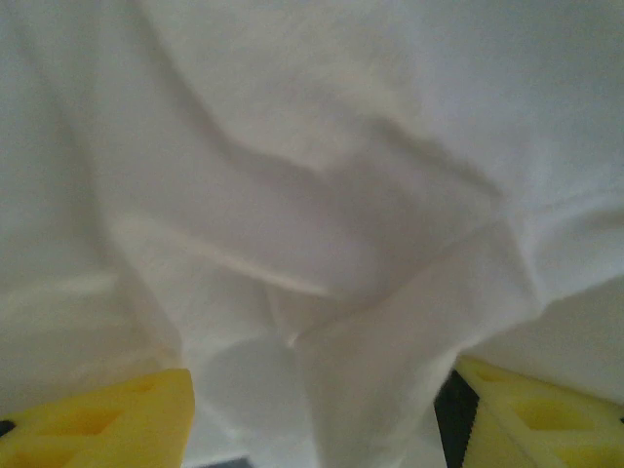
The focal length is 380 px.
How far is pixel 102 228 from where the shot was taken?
3.24 inches

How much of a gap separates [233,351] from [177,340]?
0.051 ft

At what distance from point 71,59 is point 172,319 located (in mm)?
60

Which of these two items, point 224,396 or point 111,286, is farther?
point 224,396

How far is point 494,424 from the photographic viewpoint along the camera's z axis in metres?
0.061

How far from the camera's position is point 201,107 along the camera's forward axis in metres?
0.077

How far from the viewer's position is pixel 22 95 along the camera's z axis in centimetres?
6.7

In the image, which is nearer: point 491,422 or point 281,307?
point 491,422

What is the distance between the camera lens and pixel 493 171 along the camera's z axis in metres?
0.088

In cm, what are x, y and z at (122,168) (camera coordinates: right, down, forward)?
(-3.9, -1.4, 8.0)

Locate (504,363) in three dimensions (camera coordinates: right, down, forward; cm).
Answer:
(4.4, 2.9, 8.5)

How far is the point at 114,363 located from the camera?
92mm

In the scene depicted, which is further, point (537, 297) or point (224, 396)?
point (224, 396)

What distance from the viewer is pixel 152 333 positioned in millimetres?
96

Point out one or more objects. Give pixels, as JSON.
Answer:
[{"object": "cloth", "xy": [312, 195]}]

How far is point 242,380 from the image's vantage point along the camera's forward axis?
11.1 centimetres

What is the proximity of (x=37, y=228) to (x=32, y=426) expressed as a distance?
0.036 meters

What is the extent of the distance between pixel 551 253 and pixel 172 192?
3.46 inches
